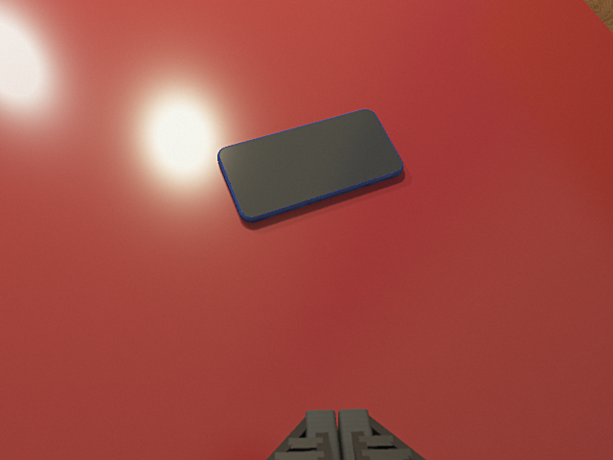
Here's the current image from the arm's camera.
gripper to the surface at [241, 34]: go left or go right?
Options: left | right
left
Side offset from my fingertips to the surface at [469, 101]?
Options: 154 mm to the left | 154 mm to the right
154 mm to the right
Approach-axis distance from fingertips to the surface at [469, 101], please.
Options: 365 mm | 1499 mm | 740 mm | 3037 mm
365 mm
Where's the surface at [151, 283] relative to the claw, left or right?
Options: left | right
left
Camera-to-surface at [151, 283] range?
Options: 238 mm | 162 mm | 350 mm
350 mm
